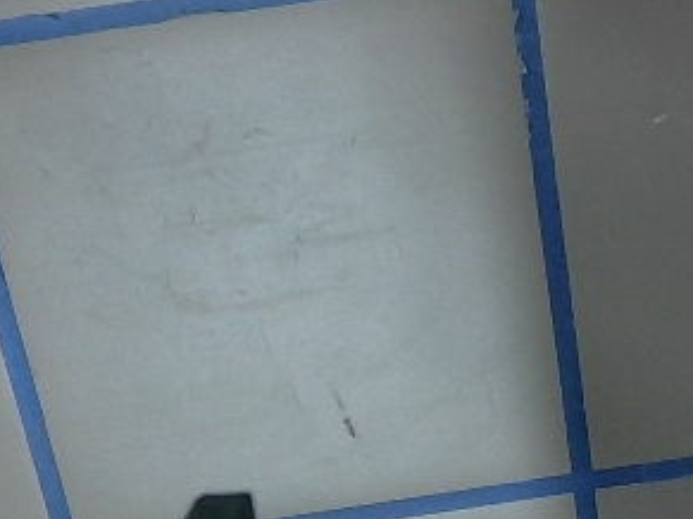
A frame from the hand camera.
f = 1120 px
Operator: Along the viewing direction, how far away is the spot at (x=408, y=405)? Answer in inches.
Robot: Depth: 19.7 inches.
Operator: Along the viewing direction, how far away is the spot at (x=475, y=389)? Answer in inches.
Robot: Depth: 19.5 inches.
Operator: Along the viewing direction, how far away is the spot at (x=648, y=205)? Answer in inches.
Robot: Depth: 18.3 inches.
Operator: Along the viewing direction, how far away is the spot at (x=406, y=294)? Answer in inches.
Robot: Depth: 19.1 inches.
